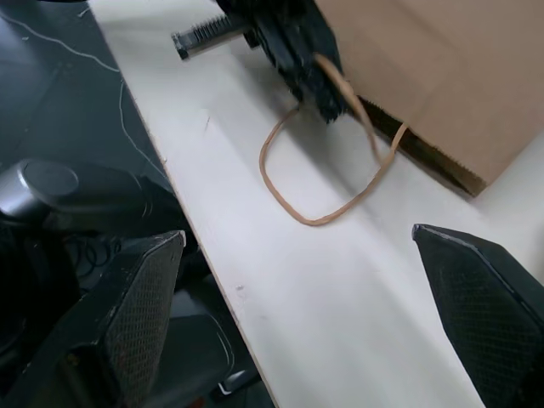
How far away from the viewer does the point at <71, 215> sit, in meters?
Around 0.349 meters.
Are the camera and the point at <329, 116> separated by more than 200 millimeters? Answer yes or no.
No.
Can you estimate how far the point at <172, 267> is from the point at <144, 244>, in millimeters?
Around 14 millimeters.
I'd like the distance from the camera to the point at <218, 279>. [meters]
Around 0.214 meters.
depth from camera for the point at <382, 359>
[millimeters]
Around 190 millimeters.
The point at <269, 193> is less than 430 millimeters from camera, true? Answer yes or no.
Yes.
